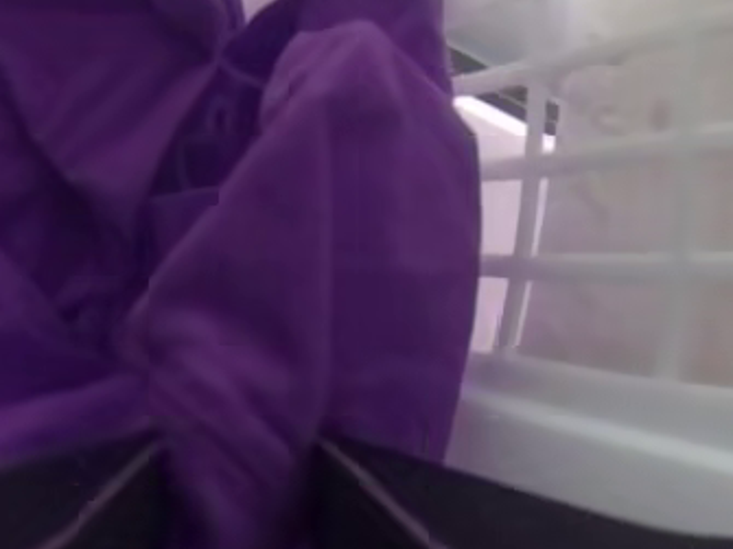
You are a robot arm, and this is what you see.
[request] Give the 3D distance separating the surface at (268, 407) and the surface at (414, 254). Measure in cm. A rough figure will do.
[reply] 3 cm
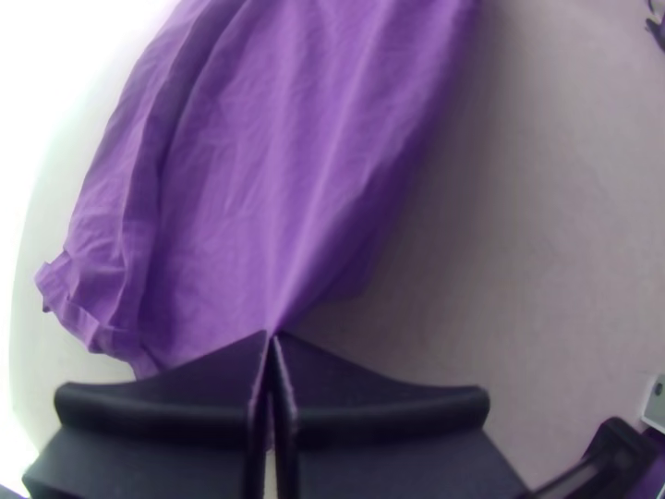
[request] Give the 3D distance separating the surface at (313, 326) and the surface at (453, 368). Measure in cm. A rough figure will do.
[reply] 7 cm
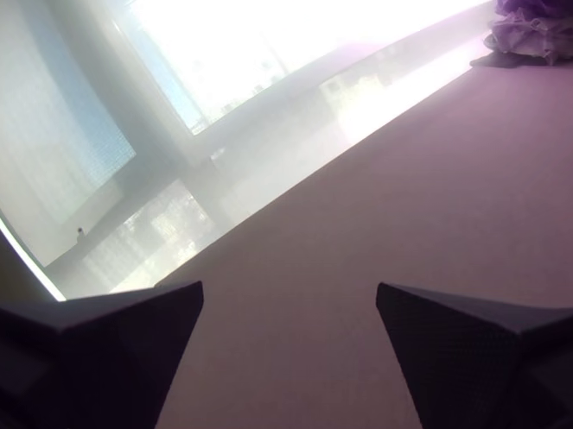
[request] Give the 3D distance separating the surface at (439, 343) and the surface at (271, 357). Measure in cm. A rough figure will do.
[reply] 18 cm
